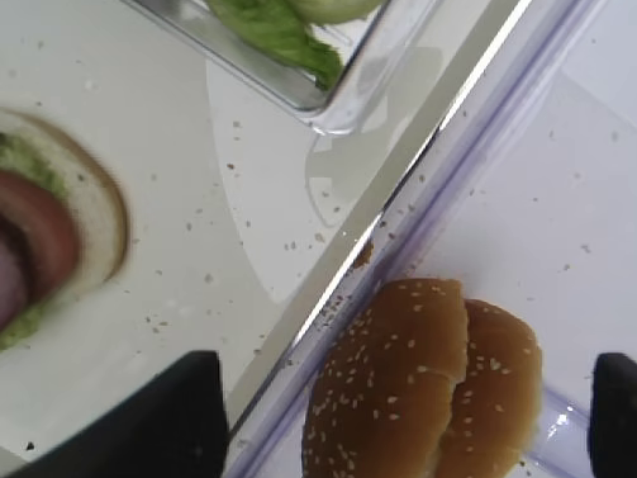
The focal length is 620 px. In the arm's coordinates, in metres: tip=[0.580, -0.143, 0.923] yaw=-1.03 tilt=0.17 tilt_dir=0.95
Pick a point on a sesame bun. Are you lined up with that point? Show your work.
Sesame bun: pixel (378, 413)
Where the gripper would land: (430, 230)
Gap right in the picture ~ -0.012 m
Gap up in the picture ~ -0.037 m
Picture right, in the arm's axes = (cos(yaw), sin(yaw)) = (cos(-1.03), sin(-1.03)) = (0.515, -0.857)
Picture up, in the arm's axes = (-sin(yaw), cos(yaw)) = (0.857, 0.515)
Move = gap right * picture right + gap up * picture up = -0.012 * (0.515, -0.857) + (-0.037) * (0.857, 0.515) = (-0.038, -0.009) m
Target = tip + move = (0.580, -0.143) + (-0.038, -0.009) = (0.542, -0.152) m
Length of the move = sqrt((-0.038)**2 + (-0.009)**2) = 0.039 m
Lined up (within 0.02 m)? 0.039 >= 0.02, so no
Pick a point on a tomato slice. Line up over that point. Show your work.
Tomato slice: pixel (29, 207)
Where the gripper would land: (430, 230)
Gap right in the picture ~ -0.150 m
Gap up in the picture ~ 0.013 m
Picture right, in the arm's axes = (cos(yaw), sin(yaw)) = (cos(-1.03), sin(-1.03)) = (0.515, -0.857)
Picture up, in the arm's axes = (-sin(yaw), cos(yaw)) = (0.857, 0.515)
Move = gap right * picture right + gap up * picture up = -0.150 * (0.515, -0.857) + 0.013 * (0.857, 0.515) = (-0.066, 0.135) m
Target = tip + move = (0.580, -0.143) + (-0.066, 0.135) = (0.514, -0.008) m
Length of the move = sqrt((-0.066)**2 + 0.135**2) = 0.150 m
Lined up to begin with (within 0.02 m)? 0.150 >= 0.02, so no
